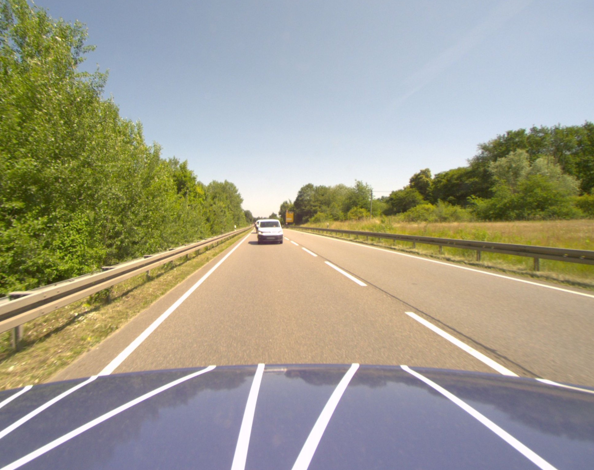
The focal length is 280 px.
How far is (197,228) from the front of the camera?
2148cm

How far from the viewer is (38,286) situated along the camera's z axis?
18.2 ft

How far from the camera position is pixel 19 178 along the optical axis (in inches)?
171

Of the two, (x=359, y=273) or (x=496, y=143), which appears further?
(x=496, y=143)

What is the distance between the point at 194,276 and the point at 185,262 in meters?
2.49

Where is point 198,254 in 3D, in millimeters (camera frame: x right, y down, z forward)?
(-4773, 912, 12712)

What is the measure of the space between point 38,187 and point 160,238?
355 inches

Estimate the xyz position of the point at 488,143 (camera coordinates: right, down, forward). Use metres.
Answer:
(38.29, -18.78, 61.88)

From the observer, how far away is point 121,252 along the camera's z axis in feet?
30.7

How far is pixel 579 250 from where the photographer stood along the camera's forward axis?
36.9 ft

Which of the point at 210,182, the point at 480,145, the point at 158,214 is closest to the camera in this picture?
the point at 158,214

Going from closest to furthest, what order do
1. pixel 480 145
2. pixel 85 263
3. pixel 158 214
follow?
pixel 85 263
pixel 158 214
pixel 480 145

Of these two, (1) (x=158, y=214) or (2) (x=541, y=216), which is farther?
(2) (x=541, y=216)

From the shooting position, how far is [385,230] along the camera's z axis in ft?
79.0

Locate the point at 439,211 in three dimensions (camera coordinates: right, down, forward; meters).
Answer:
(20.61, -3.54, 44.41)

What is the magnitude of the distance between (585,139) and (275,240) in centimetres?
5639

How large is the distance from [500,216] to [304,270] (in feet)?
125

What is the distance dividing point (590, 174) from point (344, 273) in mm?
65210

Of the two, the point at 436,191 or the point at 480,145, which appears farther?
the point at 436,191

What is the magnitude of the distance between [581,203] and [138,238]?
45555 millimetres

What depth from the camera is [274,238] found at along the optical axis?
20798mm

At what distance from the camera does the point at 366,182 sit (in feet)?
194

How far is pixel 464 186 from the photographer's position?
6796 cm
